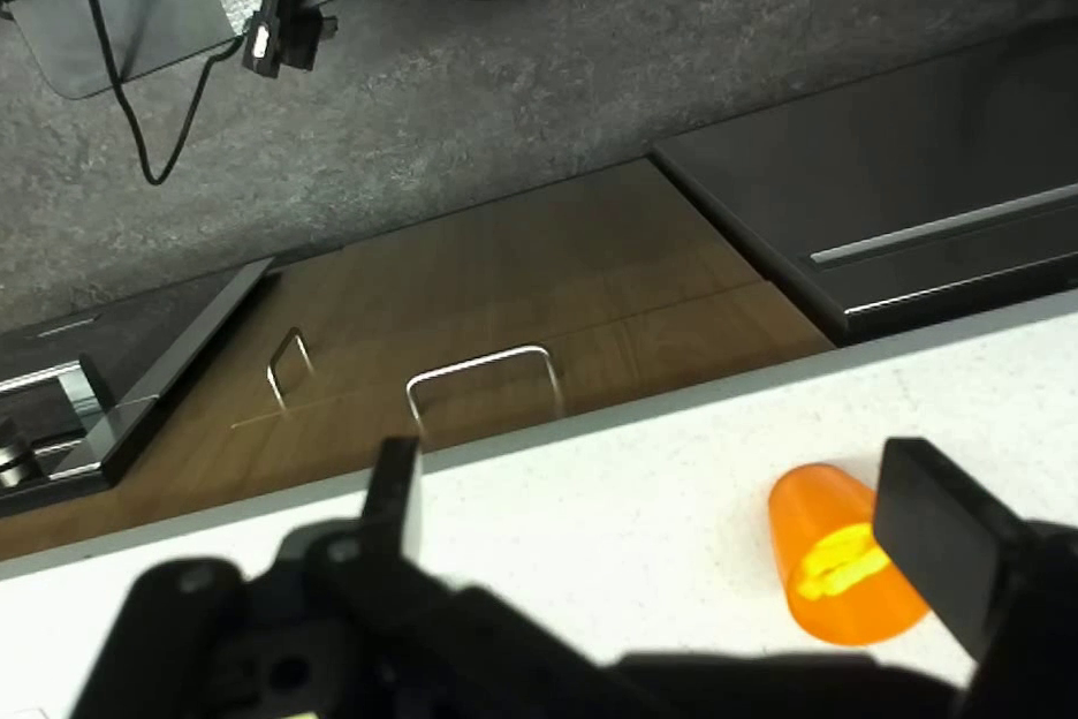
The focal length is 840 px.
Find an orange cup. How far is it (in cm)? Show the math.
Pixel: (856, 605)
Edge pixels: (793, 469), (874, 642)
Size in pixels = sqrt((874 - 793)^2 + (642 - 469)^2) = 191 px
Physical size: about 9.7 cm
Distance from the camera = focal length * physical size / size in pixels = 840 * 9.7 / 191 = 42.7 cm
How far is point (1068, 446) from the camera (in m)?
0.474
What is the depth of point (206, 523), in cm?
52.8
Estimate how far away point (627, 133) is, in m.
1.274
